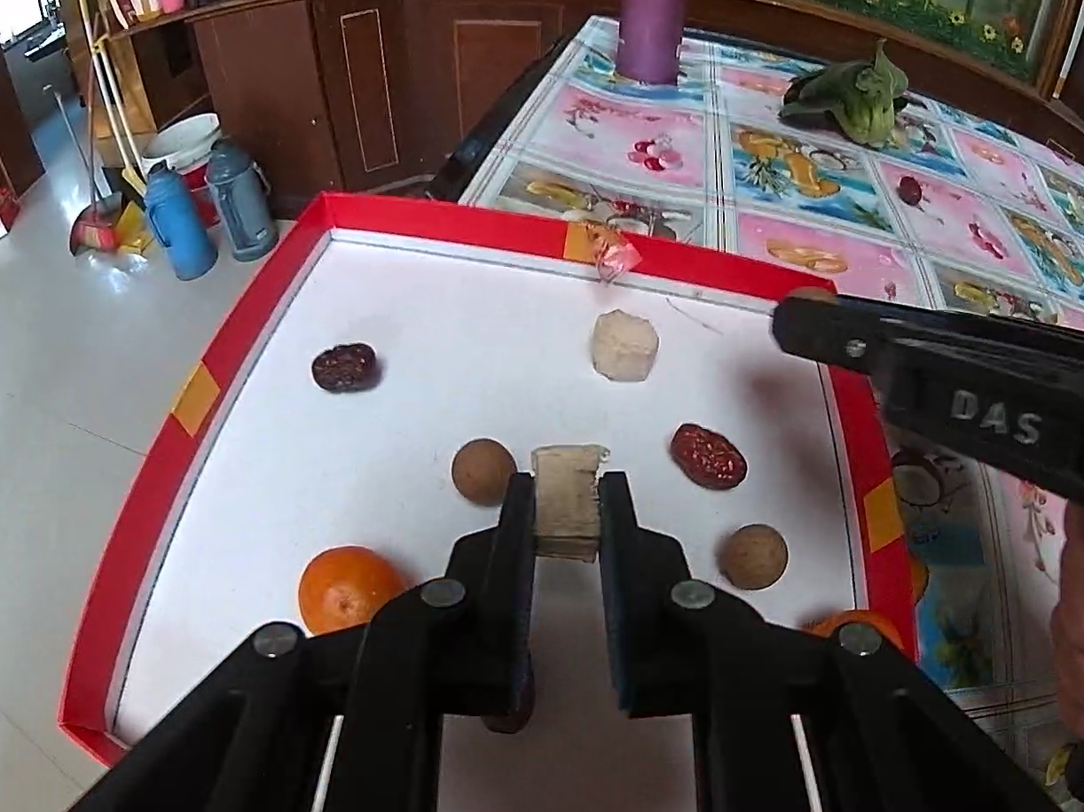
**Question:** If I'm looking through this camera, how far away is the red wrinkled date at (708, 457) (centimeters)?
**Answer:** 18.7 cm from the camera.

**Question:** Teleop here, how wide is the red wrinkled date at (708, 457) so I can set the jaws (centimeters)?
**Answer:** 2.0 cm, roughly.

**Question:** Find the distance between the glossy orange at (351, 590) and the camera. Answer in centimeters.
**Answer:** Depth: 12.9 cm.

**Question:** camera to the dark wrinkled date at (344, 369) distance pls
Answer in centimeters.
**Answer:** Approximately 19.5 cm.

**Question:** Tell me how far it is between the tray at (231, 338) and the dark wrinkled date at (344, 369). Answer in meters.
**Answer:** Around 0.052 m, point to point.

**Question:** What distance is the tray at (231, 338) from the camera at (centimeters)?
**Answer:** Somewhere near 19.0 cm.

